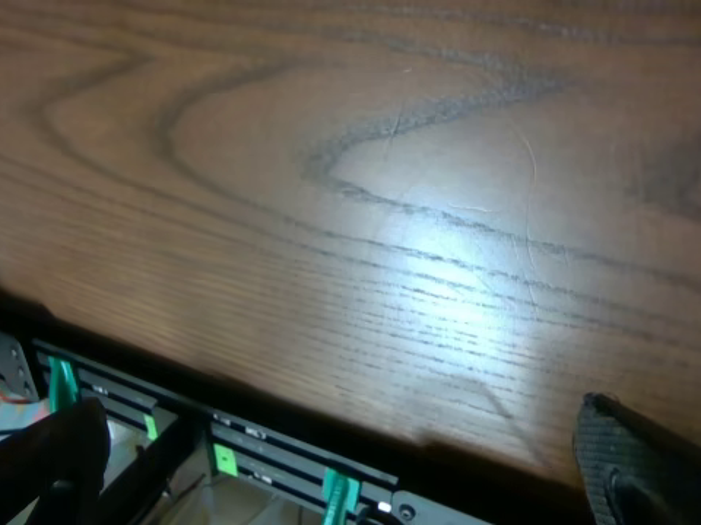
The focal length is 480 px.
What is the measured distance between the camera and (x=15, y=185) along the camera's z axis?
0.32 meters

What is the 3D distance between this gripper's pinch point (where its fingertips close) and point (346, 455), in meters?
0.19

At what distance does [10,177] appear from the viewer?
12.61 inches

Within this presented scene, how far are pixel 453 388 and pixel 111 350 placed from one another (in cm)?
25.7

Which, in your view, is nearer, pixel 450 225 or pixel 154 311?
pixel 450 225

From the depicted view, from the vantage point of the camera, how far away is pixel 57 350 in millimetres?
355

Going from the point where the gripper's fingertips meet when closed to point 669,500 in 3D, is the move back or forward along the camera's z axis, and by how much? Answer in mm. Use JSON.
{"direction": "back", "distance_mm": 26}

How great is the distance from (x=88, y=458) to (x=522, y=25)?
7.21 inches

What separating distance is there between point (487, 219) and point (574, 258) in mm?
38

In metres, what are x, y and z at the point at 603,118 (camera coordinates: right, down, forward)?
(0.091, -0.051, 0.171)

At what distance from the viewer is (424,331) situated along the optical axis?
0.24m

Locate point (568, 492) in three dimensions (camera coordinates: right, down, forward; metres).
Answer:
(0.111, 0.117, 0.243)

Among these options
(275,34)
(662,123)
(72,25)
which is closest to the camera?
(662,123)

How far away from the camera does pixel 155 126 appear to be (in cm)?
25.2

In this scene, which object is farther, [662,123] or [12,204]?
[12,204]

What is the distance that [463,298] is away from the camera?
22.2 cm

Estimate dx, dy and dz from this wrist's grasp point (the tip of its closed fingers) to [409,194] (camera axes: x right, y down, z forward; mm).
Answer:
(29, -64, 117)

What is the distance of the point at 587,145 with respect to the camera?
6.94 inches

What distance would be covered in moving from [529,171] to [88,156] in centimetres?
24.9

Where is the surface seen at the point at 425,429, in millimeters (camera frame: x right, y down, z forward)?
(41, 93, 264)

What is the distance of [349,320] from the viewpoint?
0.831 feet

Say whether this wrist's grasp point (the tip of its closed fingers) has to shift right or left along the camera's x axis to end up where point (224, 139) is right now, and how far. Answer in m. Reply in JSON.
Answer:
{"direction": "left", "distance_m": 0.061}

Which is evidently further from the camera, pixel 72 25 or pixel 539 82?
pixel 72 25

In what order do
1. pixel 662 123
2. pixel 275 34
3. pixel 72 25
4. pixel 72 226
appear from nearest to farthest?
pixel 662 123 < pixel 275 34 < pixel 72 25 < pixel 72 226

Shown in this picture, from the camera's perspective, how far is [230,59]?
218 millimetres

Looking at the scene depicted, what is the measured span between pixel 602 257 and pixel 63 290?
1.170ft

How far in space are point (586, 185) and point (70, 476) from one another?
184mm
